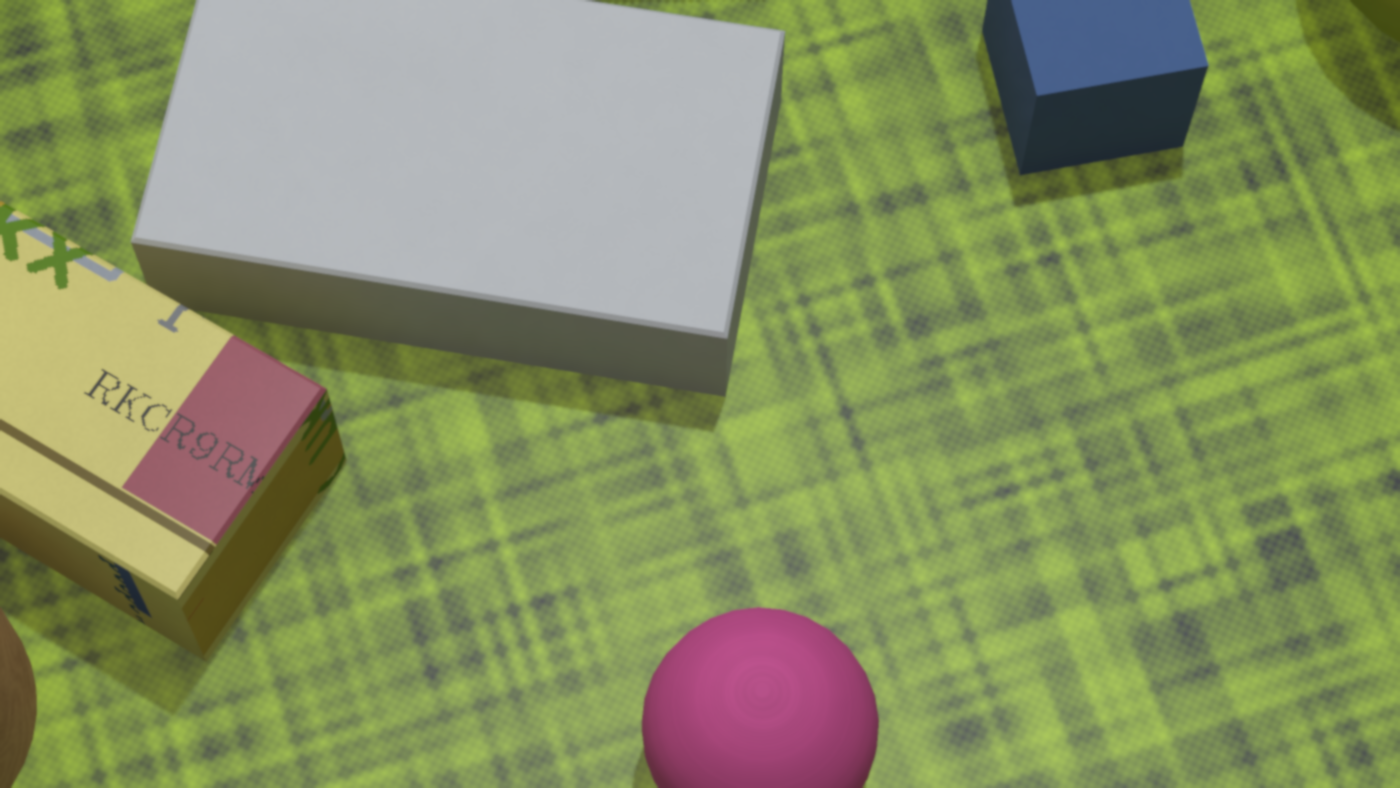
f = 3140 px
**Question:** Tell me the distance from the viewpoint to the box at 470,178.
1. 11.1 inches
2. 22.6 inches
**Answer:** 2

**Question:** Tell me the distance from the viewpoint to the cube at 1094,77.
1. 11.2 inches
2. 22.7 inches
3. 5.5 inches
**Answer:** 2

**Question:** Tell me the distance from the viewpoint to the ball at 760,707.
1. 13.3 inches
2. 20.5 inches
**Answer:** 2

